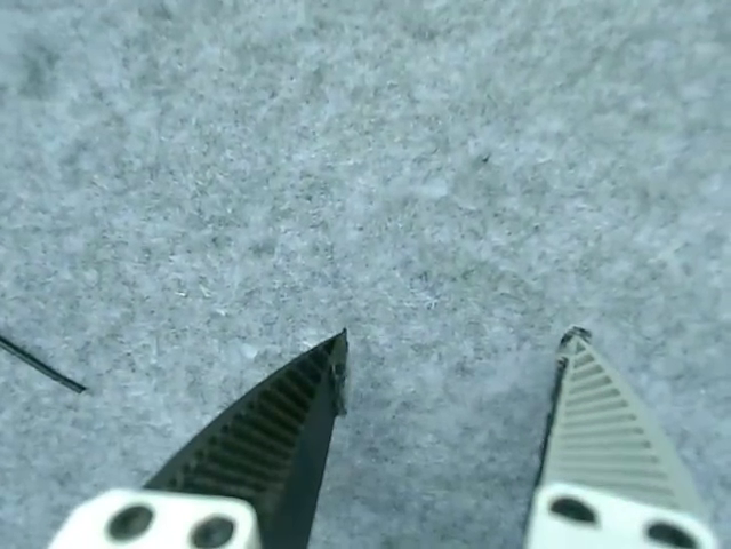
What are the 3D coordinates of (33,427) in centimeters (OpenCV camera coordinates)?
(-9.8, 4.5, 15.3)

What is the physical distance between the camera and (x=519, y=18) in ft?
0.36

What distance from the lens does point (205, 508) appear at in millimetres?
75

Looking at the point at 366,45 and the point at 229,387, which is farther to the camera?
the point at 229,387

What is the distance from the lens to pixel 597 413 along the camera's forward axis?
9.6 cm

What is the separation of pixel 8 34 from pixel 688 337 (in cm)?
17.8

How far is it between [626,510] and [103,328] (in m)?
0.13

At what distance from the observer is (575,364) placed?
0.11 meters

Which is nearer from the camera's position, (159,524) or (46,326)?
(159,524)

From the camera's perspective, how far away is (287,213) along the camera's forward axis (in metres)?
0.13

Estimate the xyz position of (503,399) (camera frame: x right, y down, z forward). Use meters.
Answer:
(0.036, 0.033, 0.134)

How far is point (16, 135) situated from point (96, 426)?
0.08 meters

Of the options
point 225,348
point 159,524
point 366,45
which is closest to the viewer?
point 159,524

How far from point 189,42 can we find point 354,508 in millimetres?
129

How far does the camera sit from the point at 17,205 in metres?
0.13

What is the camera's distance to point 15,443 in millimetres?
155

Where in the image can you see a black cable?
(40, 366)

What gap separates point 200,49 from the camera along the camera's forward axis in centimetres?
11.8
